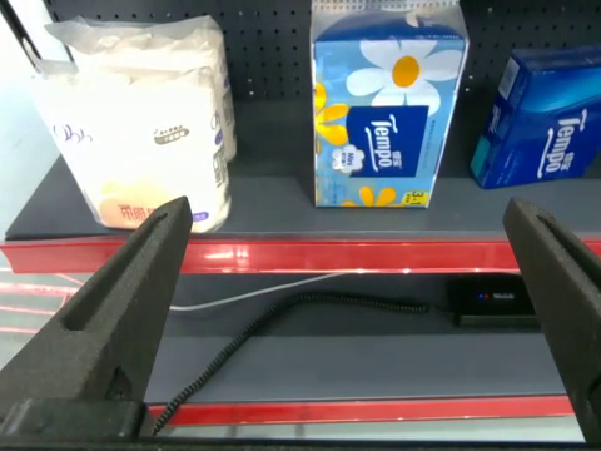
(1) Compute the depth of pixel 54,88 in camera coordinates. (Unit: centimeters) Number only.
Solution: 38.1
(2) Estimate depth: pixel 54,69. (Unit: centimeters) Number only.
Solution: 39.3
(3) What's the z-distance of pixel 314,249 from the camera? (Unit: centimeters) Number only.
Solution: 45.9
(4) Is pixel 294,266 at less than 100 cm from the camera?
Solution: yes
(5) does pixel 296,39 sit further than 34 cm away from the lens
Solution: yes
